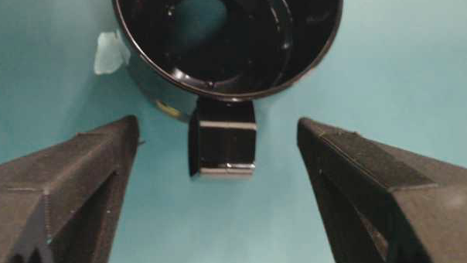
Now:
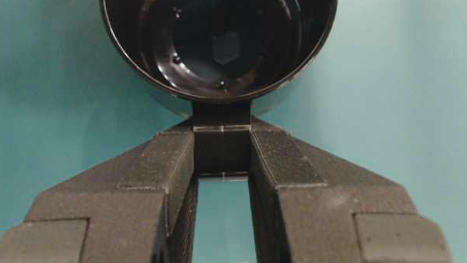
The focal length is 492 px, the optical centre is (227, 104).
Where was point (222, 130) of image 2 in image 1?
moved
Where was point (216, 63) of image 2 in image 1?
moved
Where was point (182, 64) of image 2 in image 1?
moved
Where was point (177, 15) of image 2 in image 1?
moved
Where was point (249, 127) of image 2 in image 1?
moved
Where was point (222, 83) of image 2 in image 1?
moved
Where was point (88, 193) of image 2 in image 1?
on the gripper
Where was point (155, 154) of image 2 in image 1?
on the gripper
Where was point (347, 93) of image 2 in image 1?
out of view
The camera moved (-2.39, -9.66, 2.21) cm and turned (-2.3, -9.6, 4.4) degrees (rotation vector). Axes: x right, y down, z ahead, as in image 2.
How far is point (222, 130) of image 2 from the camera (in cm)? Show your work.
Same point in image 1: it moved, so can't triangulate
Depth ~ 13.2 cm
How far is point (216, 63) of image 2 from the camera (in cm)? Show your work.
Same point in image 1: it moved, so can't triangulate
Depth ~ 17.9 cm
